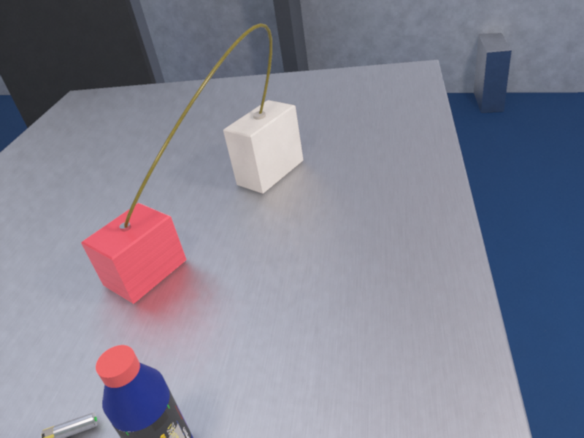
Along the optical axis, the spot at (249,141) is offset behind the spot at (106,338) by 140 millimeters.
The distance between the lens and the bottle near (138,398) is 390 millimeters.
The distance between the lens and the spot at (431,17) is 2663 millimeters.
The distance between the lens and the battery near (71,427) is 493 millimeters.
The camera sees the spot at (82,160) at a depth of 973 millimeters.
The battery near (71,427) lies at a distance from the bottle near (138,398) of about 156 millimeters.
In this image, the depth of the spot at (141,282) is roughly 634 millimeters.
